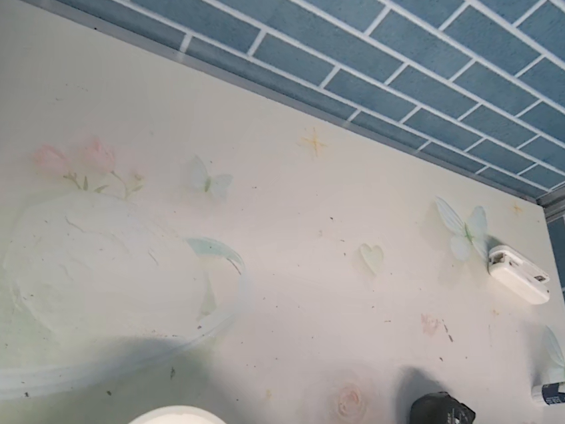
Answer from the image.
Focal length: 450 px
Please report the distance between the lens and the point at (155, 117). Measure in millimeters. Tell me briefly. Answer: 423 mm, roughly.
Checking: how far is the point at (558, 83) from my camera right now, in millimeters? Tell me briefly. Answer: About 547 mm.
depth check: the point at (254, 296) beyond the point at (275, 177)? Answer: no
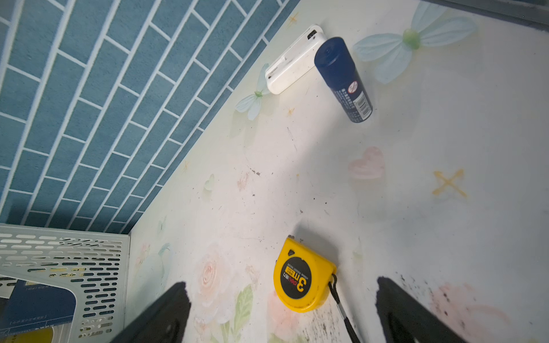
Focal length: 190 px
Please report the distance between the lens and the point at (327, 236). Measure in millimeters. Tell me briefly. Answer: 209 mm, roughly.
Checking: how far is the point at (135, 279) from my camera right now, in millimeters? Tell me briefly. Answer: About 479 mm.
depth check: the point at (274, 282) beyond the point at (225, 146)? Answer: no
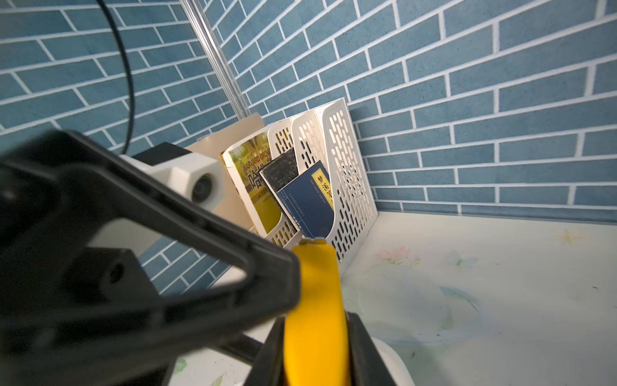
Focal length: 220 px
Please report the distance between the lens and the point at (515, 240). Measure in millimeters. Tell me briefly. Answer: 358 mm, roughly.
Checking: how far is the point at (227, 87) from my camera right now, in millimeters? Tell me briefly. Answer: About 658 mm.
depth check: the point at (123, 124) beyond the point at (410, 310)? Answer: yes
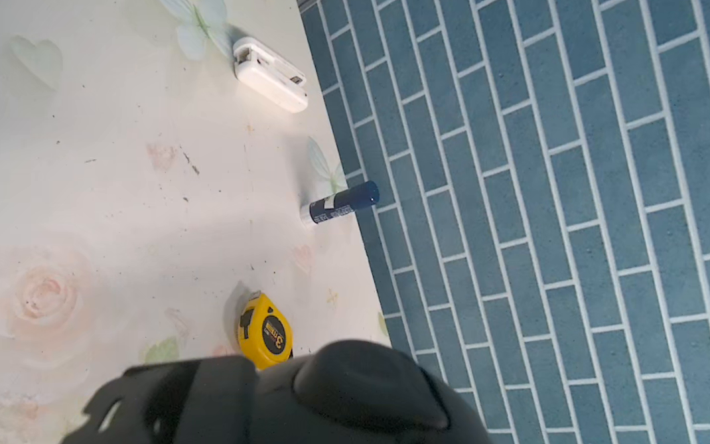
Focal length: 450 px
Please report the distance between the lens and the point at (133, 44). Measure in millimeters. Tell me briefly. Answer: 384 mm, roughly.
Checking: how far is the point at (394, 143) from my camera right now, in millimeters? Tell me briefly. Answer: About 656 mm.
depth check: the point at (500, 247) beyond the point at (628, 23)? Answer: yes
